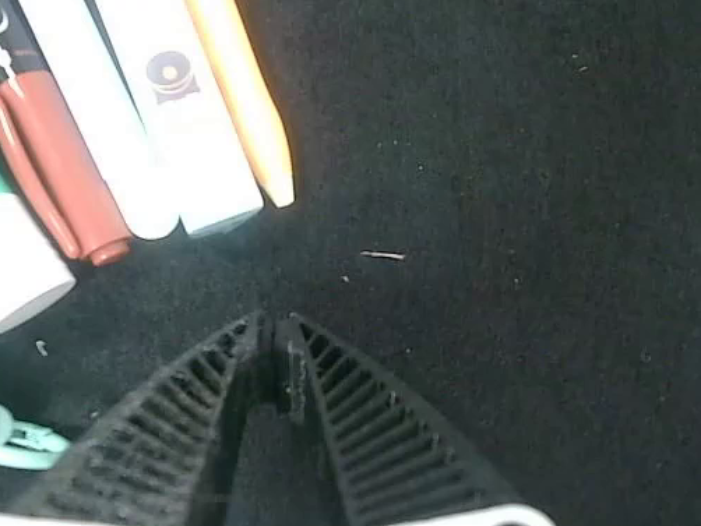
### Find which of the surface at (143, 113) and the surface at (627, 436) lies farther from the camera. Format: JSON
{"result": "surface at (627, 436)"}

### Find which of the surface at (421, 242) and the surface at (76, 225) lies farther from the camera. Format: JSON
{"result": "surface at (421, 242)"}

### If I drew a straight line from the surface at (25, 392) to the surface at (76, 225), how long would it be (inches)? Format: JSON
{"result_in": 1.5}

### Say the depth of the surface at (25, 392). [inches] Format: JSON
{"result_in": 5.2}

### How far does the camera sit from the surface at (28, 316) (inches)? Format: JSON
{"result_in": 4.8}

